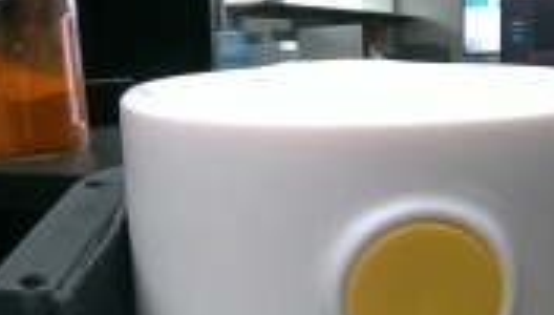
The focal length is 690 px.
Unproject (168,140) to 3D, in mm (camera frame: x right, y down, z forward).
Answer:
(-11, -2, 68)

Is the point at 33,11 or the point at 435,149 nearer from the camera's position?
the point at 435,149

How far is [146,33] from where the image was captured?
153.4cm

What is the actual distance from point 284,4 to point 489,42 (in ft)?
5.439

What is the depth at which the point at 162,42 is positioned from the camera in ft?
5.132

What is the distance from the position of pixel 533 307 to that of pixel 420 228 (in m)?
0.015

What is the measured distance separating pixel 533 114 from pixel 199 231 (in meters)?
0.033

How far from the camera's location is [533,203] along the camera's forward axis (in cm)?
6.3

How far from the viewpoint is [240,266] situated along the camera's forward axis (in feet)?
0.213

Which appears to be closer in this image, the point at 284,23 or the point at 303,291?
the point at 303,291

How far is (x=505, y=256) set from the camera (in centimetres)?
6.2

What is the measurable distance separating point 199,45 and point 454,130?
1608 mm

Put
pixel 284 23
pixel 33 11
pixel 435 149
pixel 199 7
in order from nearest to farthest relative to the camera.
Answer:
pixel 435 149 < pixel 33 11 < pixel 199 7 < pixel 284 23

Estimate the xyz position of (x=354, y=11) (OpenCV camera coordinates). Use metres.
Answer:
(0.659, -1.242, 5.810)

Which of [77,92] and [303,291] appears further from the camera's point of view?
[77,92]

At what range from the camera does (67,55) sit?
296 millimetres

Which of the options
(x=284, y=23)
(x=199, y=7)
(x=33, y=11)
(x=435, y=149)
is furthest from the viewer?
(x=284, y=23)

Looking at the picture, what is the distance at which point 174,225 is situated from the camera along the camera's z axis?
0.228 ft

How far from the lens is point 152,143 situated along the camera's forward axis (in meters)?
0.070

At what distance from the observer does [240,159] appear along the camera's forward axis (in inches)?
2.47

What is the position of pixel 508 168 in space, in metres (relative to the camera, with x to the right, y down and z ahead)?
(0.021, 0.001, 0.061)
